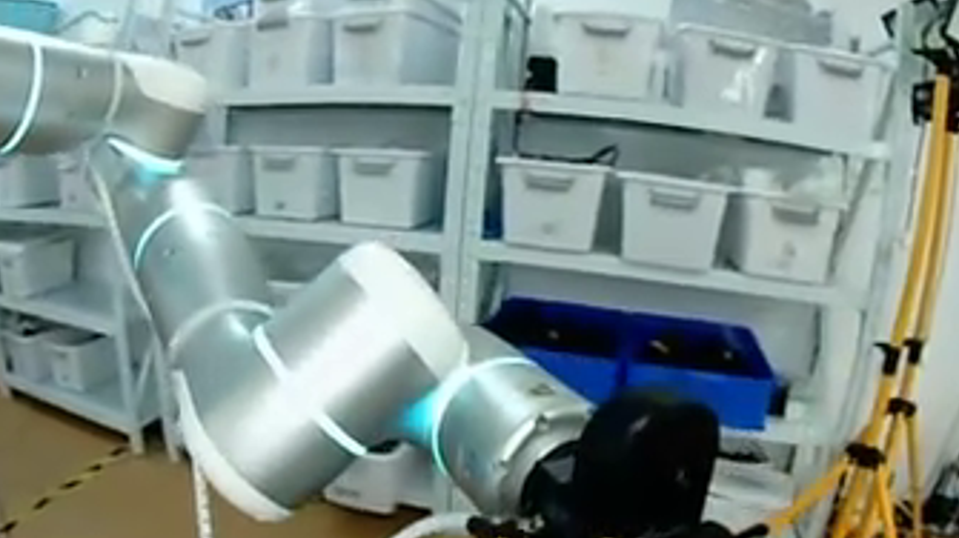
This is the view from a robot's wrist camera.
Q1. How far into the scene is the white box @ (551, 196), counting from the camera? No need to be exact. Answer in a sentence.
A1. The white box @ (551, 196) appears at a camera distance of 154 cm.

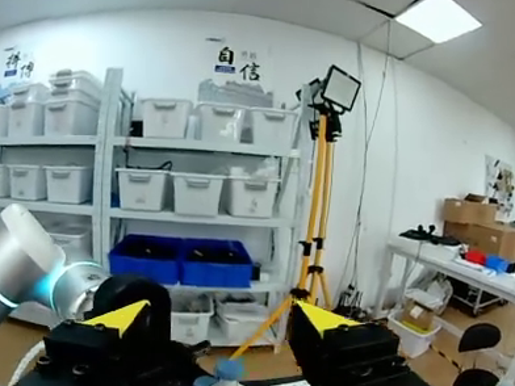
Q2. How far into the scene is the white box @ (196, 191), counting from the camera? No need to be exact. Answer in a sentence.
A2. The white box @ (196, 191) appears at a camera distance of 149 cm.

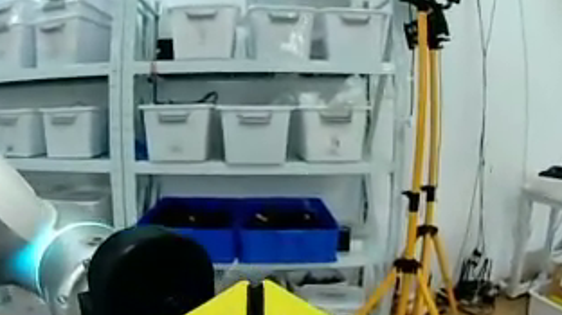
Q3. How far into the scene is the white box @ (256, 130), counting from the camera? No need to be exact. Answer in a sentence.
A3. The white box @ (256, 130) appears at a camera distance of 147 cm.

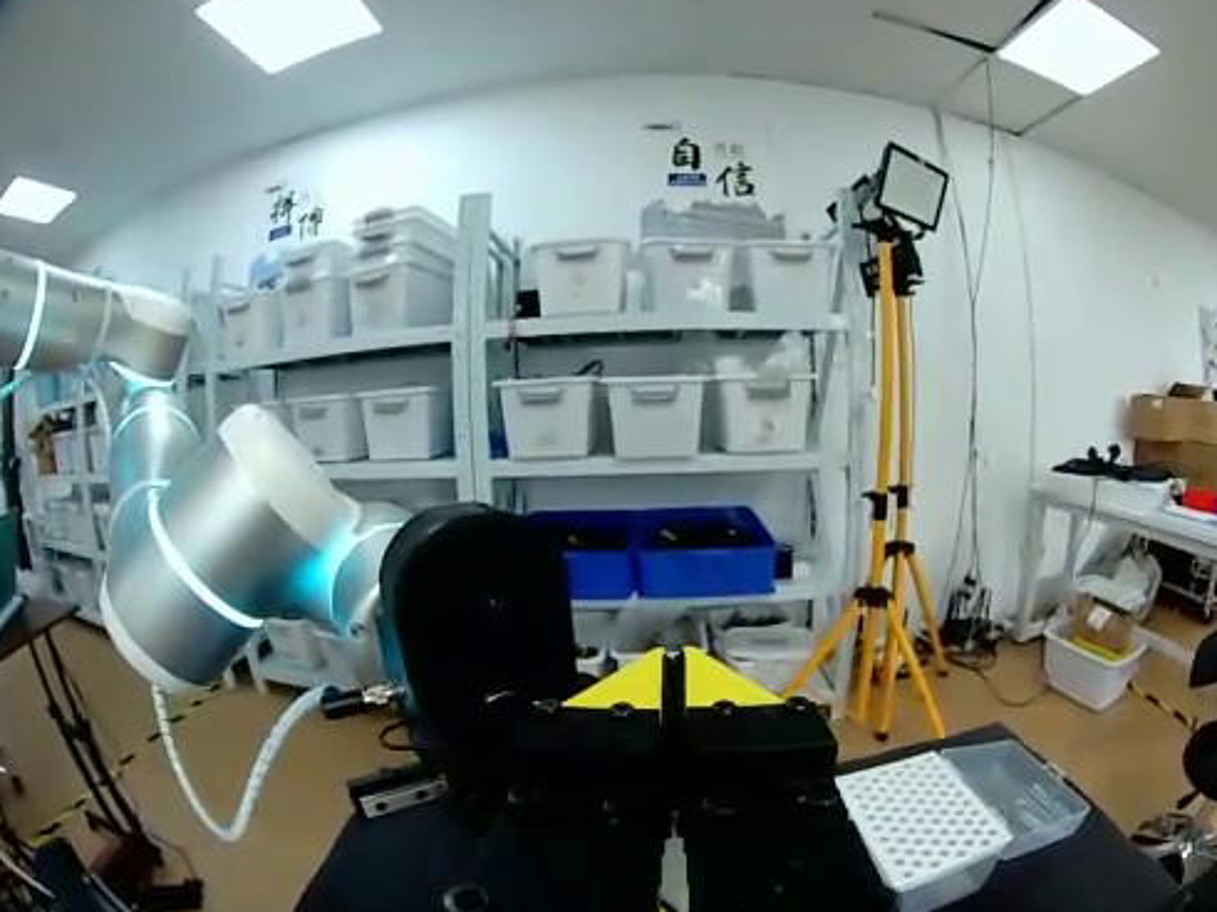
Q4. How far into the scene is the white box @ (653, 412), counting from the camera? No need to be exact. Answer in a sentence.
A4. The white box @ (653, 412) appears at a camera distance of 144 cm.

